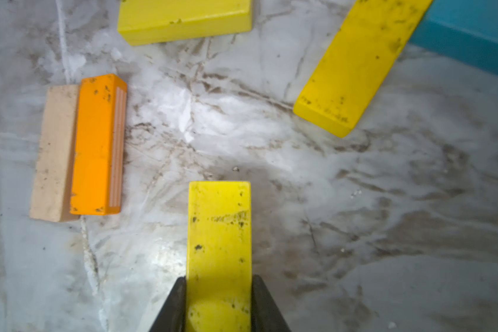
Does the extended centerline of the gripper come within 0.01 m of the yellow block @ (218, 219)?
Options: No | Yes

No

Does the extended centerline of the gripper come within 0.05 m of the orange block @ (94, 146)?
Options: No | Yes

No

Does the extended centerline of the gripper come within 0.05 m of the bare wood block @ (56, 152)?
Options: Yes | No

No

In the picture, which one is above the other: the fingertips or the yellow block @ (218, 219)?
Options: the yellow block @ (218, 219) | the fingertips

the yellow block @ (218, 219)

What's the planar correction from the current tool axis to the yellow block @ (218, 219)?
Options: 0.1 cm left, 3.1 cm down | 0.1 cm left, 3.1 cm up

0.1 cm left, 3.1 cm up

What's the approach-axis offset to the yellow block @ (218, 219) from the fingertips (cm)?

0.9 cm

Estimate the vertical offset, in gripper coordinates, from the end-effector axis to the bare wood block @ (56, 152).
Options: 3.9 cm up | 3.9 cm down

3.9 cm up

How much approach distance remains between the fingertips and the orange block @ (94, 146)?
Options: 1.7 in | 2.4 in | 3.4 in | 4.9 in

2.4 in

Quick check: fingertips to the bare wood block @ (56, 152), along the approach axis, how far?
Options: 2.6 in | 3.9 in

2.6 in

